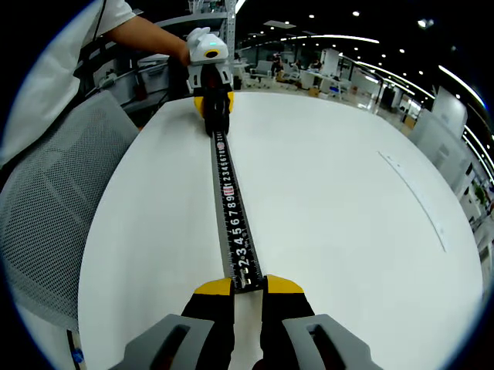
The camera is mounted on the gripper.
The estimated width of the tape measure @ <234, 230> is 3 cm.
